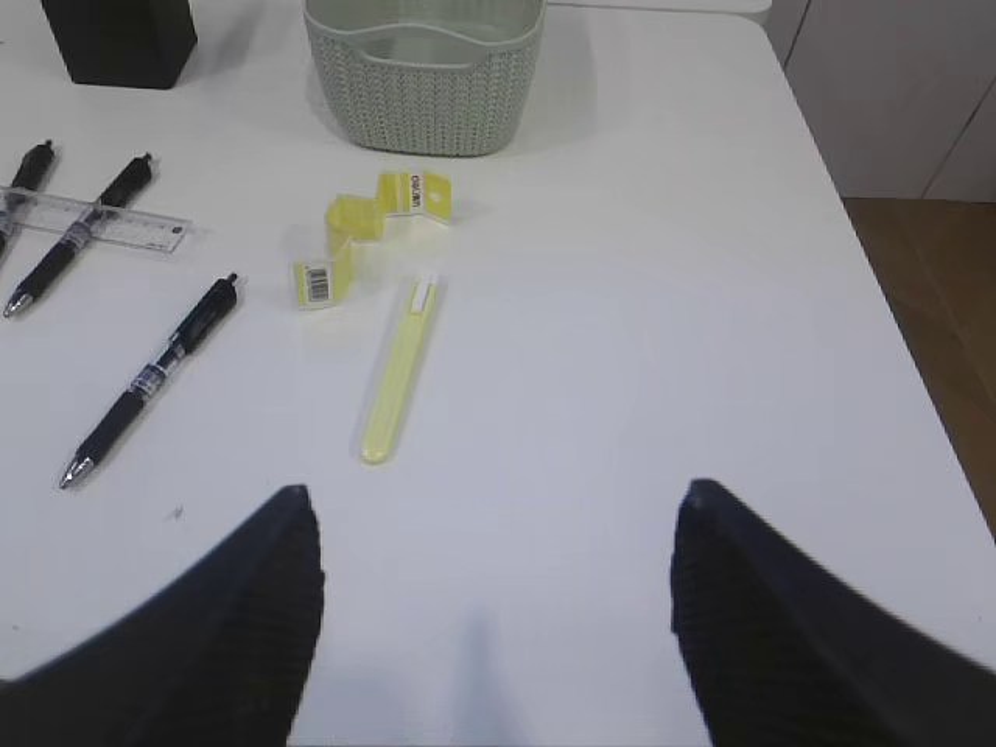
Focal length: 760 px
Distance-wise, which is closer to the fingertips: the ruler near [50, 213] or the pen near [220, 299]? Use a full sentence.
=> Checking the ruler near [50, 213] against the pen near [220, 299], the one nearer my gripper is the pen.
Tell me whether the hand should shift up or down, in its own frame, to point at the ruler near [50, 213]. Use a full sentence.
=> In the gripper's own frame, the vertical direction toward the ruler near [50, 213] is down.
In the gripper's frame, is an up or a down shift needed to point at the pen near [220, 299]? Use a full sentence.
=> For pointing at the pen near [220, 299], the required vertical shift in gripper coordinates is down.
